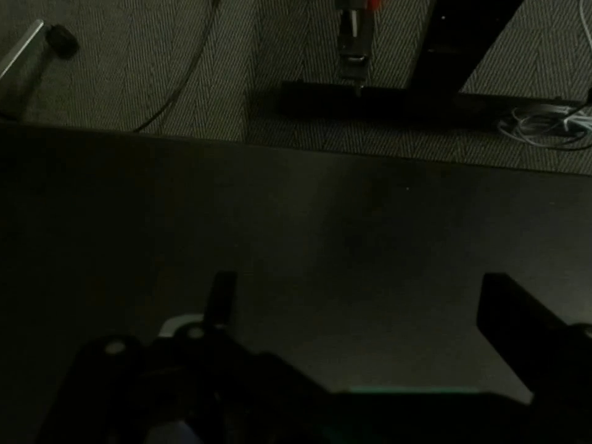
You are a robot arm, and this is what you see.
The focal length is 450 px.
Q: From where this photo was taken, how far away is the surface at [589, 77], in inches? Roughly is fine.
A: 39 inches
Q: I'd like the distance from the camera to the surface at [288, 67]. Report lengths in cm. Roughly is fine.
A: 115 centimetres
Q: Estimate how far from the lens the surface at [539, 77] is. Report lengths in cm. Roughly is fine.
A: 101 centimetres
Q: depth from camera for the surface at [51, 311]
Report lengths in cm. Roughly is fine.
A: 40 centimetres
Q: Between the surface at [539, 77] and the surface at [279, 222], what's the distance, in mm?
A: 904 millimetres
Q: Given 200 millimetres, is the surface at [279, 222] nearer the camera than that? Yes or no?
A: No
